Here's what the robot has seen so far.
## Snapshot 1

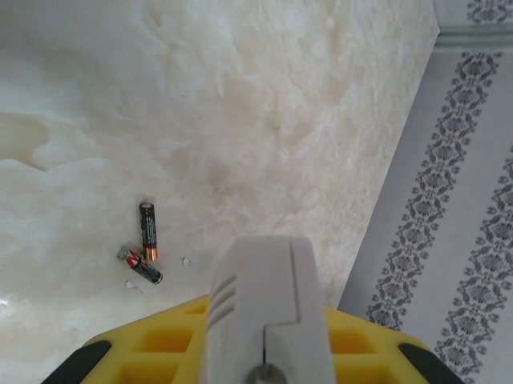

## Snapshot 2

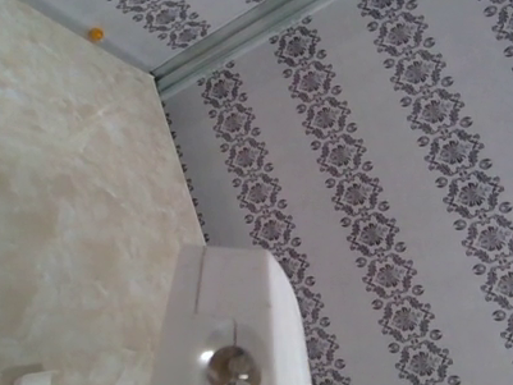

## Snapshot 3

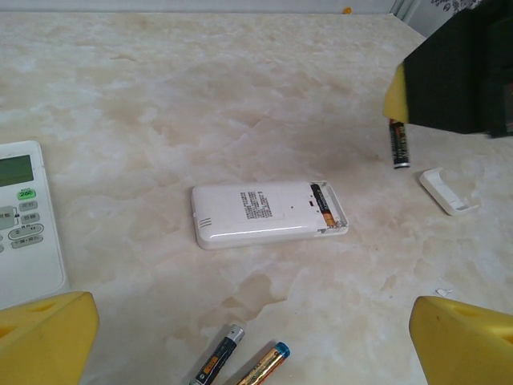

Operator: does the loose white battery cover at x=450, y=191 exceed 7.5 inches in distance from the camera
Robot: Yep.
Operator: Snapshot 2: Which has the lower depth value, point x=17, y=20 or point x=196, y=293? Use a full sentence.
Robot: Comparing point x=17, y=20 and point x=196, y=293, the smaller distance from the camera belongs to point x=196, y=293.
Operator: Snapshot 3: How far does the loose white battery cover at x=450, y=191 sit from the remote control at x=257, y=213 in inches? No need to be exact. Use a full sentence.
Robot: The vector from the remote control at x=257, y=213 to the loose white battery cover at x=450, y=191 has a length of 9 inches.
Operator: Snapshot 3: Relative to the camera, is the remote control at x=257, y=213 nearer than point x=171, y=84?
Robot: Yep.
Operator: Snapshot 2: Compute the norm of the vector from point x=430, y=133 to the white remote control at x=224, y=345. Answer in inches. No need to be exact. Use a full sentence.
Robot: Point x=430, y=133 and the white remote control at x=224, y=345 sit about 26 inches from each other.
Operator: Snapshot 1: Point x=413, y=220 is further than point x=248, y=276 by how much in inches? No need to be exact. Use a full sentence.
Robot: The depth offset of point x=413, y=220 relative to point x=248, y=276 is 23 inches.
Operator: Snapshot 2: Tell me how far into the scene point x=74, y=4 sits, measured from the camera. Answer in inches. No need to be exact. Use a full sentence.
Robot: Point x=74, y=4 sits 25 inches from the camera.
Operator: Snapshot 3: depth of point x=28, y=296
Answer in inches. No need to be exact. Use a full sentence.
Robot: Point x=28, y=296 appears at a camera distance of 7 inches.
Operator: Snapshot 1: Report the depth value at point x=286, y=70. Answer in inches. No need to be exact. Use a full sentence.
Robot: The camera depth at point x=286, y=70 is 12 inches.
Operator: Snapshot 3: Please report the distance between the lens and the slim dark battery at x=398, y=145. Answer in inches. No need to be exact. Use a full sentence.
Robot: The slim dark battery at x=398, y=145 has a depth from the camera of 8 inches.
